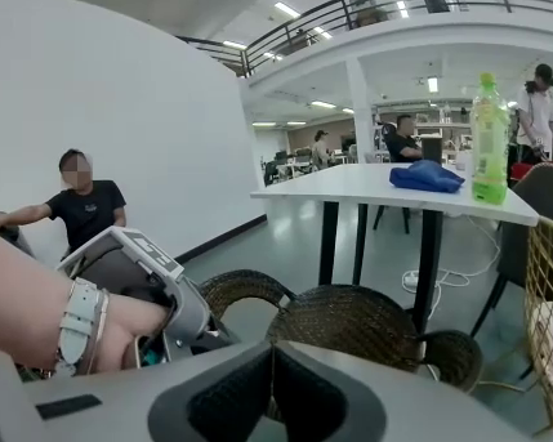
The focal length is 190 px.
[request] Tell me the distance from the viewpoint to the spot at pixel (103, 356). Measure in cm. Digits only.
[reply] 8.0
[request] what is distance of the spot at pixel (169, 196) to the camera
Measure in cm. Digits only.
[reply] 173.6
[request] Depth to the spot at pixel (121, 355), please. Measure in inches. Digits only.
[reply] 3.4
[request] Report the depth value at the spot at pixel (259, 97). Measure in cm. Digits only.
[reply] 431.9
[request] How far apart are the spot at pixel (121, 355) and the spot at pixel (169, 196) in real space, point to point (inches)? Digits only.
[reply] 75.6
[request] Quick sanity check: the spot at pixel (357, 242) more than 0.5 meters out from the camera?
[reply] Yep
